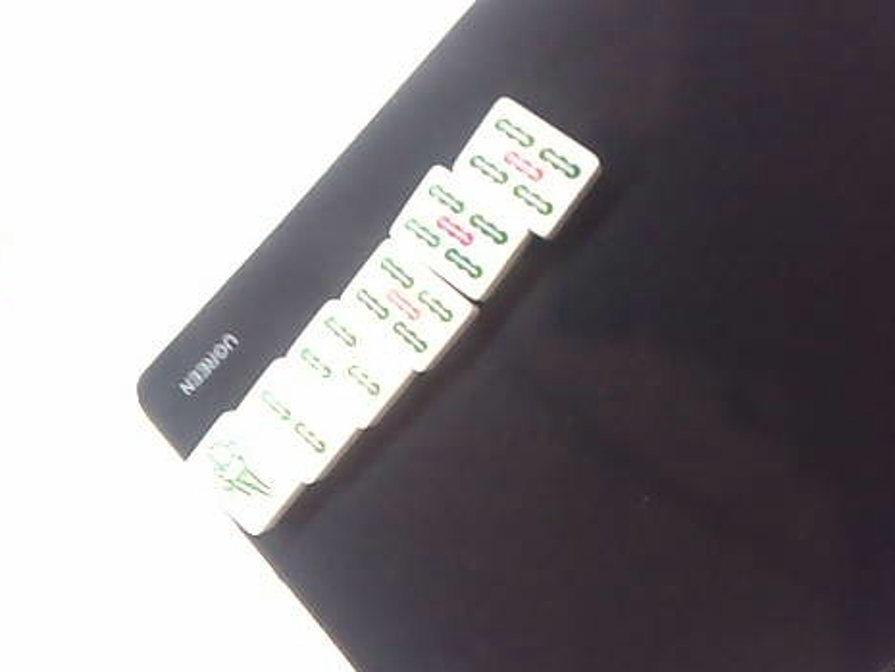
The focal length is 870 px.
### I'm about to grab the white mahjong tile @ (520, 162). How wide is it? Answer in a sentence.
For the white mahjong tile @ (520, 162), the width is 4.7 cm.

